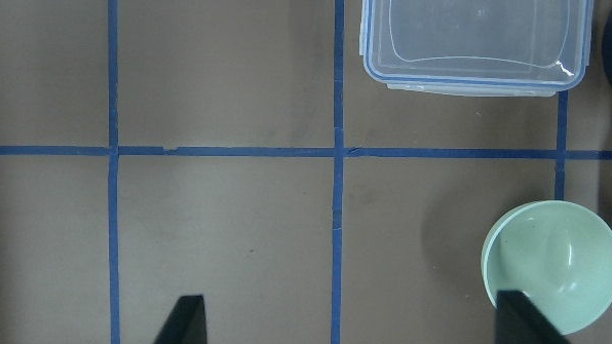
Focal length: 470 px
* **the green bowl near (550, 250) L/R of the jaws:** Right.
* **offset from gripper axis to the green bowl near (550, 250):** 24.4 cm right, 10.2 cm down.
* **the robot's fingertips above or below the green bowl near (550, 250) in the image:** Below.
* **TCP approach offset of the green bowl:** 34.3 cm.
